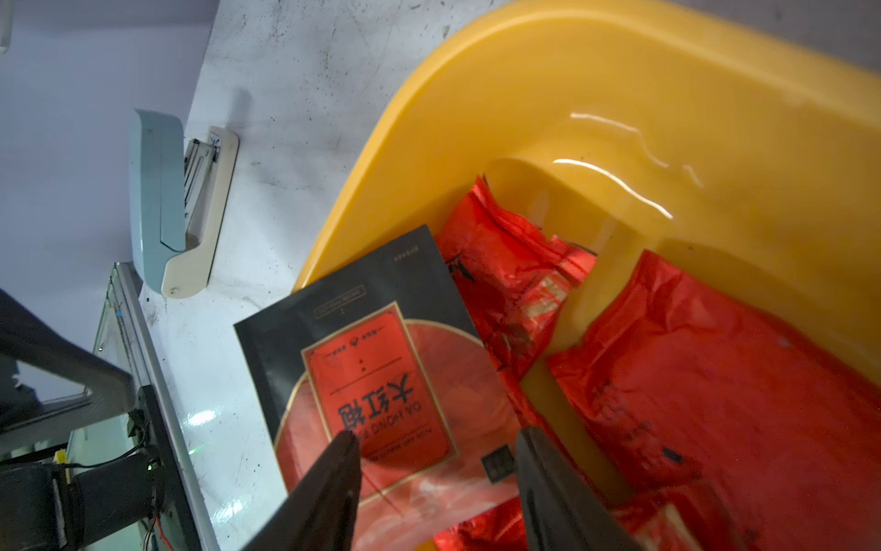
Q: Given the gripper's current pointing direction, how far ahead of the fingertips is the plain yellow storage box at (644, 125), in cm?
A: Around 3.0 cm to go.
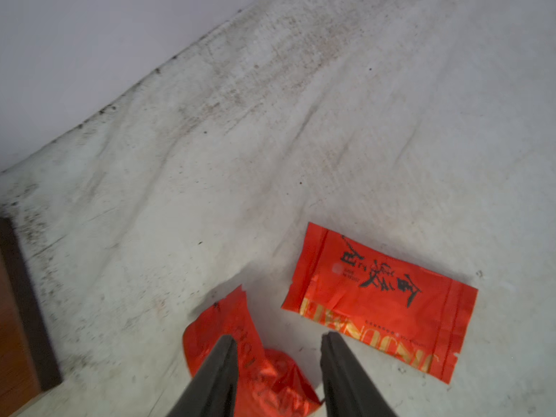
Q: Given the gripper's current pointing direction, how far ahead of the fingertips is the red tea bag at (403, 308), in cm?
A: Around 4.3 cm to go.
